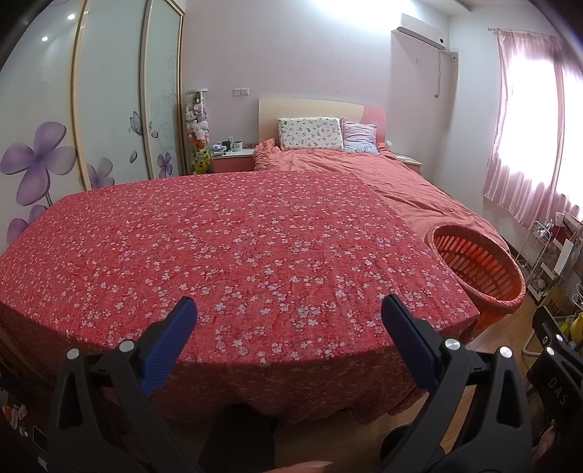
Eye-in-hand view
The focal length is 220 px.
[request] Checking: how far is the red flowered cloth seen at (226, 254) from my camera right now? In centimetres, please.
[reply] Measured from the camera, the red flowered cloth seen at (226, 254) is 31.6cm away.
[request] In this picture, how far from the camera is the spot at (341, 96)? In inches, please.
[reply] The distance from the camera to the spot at (341, 96) is 83.7in.
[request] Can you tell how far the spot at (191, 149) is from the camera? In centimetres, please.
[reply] From the lens, the spot at (191, 149) is about 214.3cm away.
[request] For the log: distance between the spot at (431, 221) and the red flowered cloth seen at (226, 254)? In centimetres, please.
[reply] Measured in 3D, the distance from the spot at (431, 221) to the red flowered cloth seen at (226, 254) is 102.1cm.
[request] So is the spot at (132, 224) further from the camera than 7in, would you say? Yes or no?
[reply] yes
